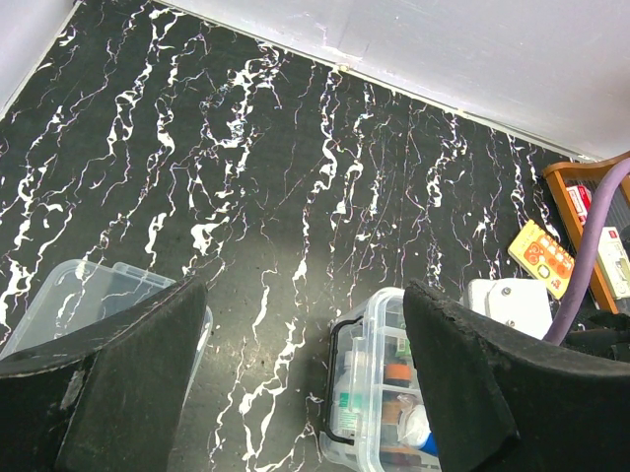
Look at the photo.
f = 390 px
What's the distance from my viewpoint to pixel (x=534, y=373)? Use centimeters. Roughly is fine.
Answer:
That's 6 cm.
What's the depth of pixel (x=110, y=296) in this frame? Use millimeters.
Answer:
398 mm.
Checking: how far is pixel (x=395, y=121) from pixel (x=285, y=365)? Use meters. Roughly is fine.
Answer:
They're about 0.41 m apart.
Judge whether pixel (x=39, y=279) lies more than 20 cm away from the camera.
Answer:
yes
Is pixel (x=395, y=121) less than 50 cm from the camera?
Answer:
no
